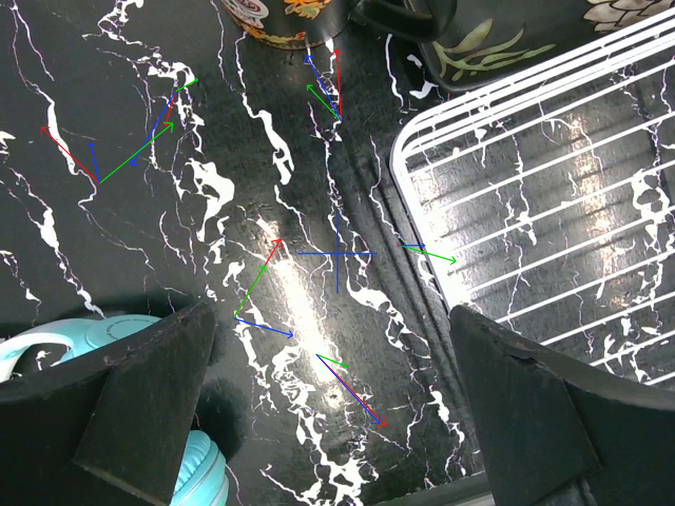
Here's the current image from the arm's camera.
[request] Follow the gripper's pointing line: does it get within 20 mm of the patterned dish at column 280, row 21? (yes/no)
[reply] No
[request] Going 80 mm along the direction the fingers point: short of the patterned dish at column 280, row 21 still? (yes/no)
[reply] Yes
